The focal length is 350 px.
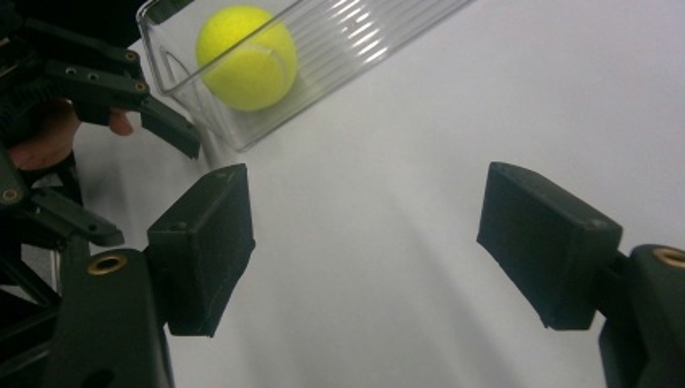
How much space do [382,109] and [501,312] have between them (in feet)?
0.465

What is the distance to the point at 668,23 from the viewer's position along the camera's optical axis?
19.6 centimetres

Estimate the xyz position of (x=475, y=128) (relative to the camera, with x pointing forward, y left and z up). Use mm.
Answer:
(208, -80, 39)

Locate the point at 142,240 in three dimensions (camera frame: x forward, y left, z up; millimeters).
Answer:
(260, 148, -35)

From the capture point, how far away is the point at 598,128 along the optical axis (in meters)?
0.186

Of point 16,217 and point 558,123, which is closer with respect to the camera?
point 16,217

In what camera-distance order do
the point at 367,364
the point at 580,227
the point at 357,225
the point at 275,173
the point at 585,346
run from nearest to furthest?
the point at 580,227 → the point at 585,346 → the point at 367,364 → the point at 357,225 → the point at 275,173

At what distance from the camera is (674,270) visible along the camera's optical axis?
60mm

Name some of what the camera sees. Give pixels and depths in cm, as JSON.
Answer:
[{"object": "ball", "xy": [246, 55], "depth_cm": 21.1}, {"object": "bin", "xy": [356, 49], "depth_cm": 26.3}]

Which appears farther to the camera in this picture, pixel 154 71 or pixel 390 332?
pixel 154 71

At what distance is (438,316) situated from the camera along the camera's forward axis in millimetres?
174

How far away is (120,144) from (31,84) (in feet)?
0.455

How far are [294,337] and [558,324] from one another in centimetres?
14.8

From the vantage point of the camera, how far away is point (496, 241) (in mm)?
95

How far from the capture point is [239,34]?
0.213 meters

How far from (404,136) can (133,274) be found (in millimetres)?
182

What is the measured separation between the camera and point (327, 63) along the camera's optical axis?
10.46 inches

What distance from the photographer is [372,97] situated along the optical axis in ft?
0.795
